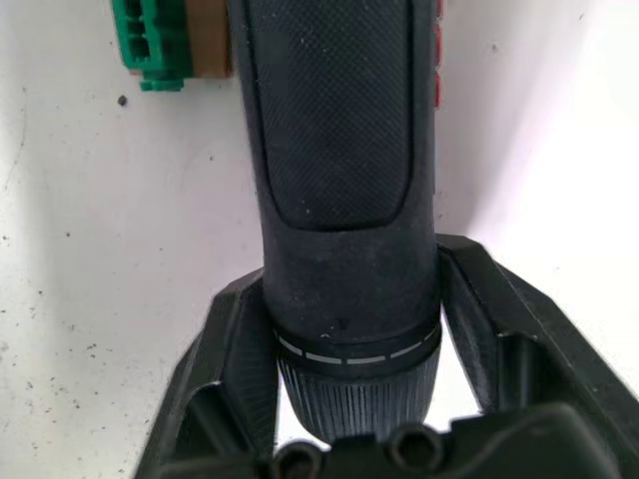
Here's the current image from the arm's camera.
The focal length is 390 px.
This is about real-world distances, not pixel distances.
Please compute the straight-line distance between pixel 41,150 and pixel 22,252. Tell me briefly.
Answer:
Just about 4 cm.
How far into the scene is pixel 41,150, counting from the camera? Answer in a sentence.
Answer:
That's 11 cm.
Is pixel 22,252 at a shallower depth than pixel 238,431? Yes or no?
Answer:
no
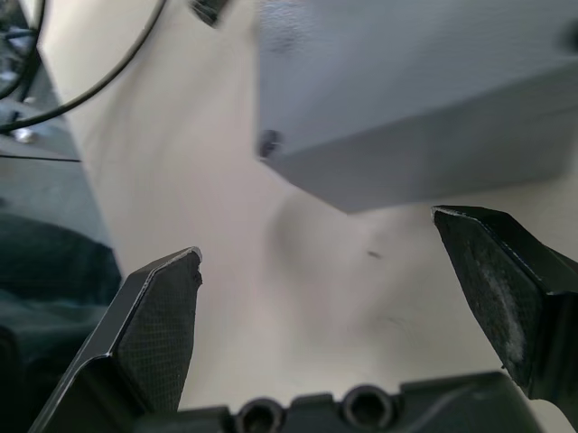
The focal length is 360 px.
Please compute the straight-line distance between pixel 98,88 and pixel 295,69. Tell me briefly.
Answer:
Just about 20 cm.
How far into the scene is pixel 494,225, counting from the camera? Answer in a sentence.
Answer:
That's 8 cm.
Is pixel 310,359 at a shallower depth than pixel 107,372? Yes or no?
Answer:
no
